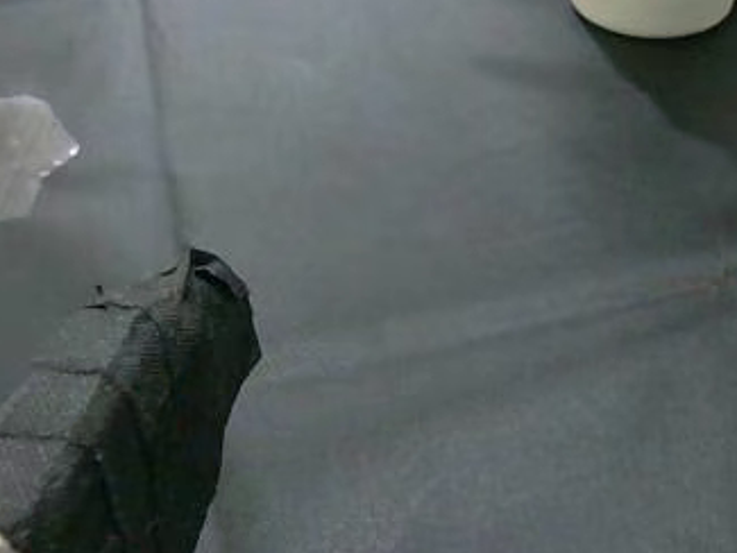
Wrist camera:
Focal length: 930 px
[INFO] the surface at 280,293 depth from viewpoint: 21.0 cm.
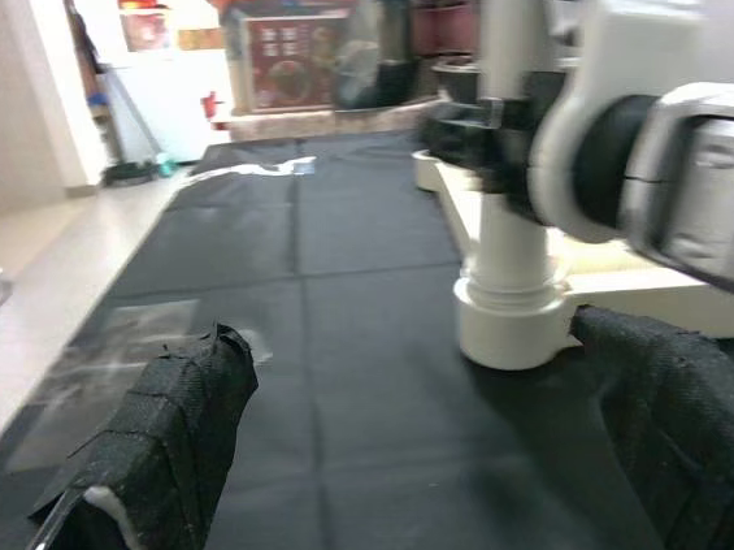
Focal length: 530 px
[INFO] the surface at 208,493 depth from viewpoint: 7.9 cm.
